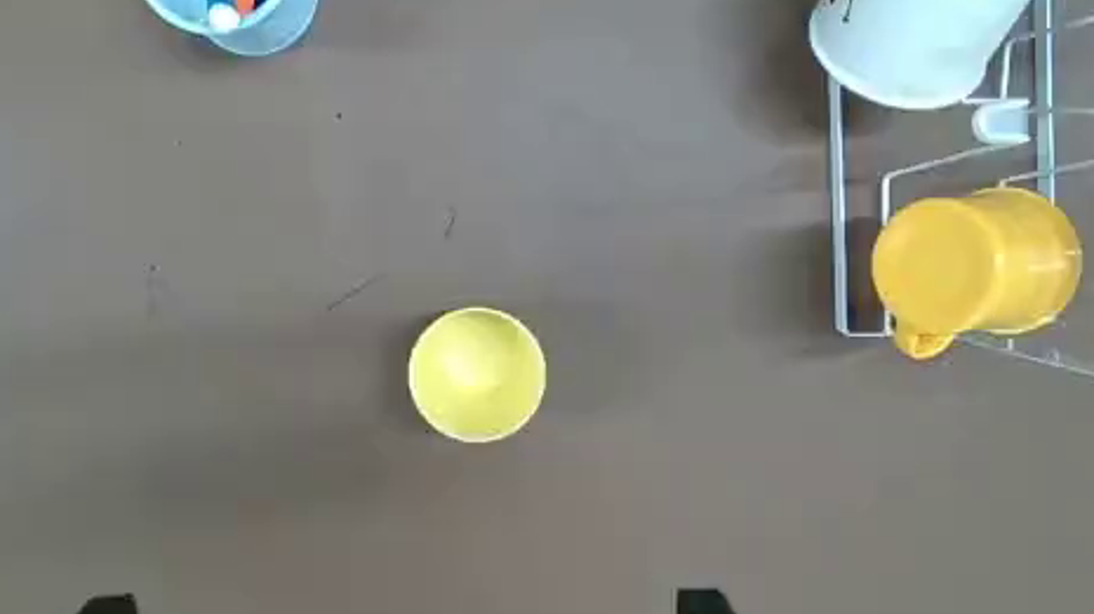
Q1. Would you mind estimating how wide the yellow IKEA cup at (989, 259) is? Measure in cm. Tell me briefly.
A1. The yellow IKEA cup at (989, 259): about 9.8 centimetres.

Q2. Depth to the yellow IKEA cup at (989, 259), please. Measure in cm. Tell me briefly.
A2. I'd estimate 41.6 centimetres.

